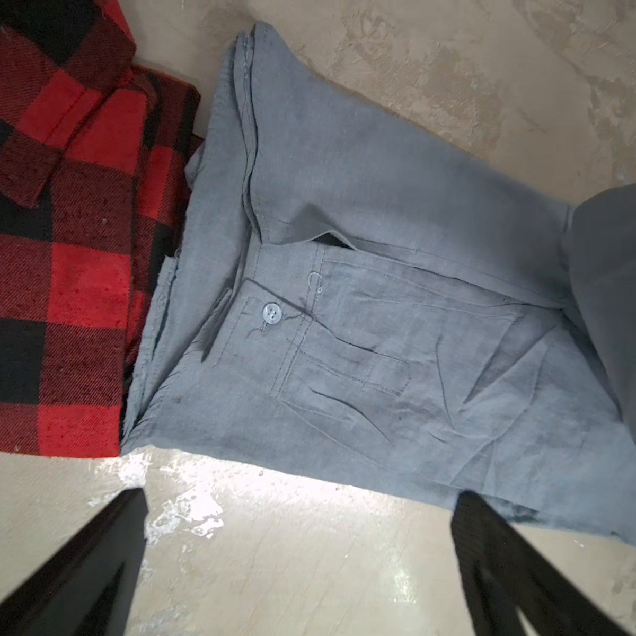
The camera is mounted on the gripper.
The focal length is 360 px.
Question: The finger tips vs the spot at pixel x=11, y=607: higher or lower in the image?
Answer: higher

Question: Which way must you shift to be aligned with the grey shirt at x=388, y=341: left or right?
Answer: right

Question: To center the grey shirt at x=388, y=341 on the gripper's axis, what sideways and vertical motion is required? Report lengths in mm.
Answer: right 70 millimetres, down 51 millimetres

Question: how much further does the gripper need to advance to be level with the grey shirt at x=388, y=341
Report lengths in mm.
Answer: ~163 millimetres

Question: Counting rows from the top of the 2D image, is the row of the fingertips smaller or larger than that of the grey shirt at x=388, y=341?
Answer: larger

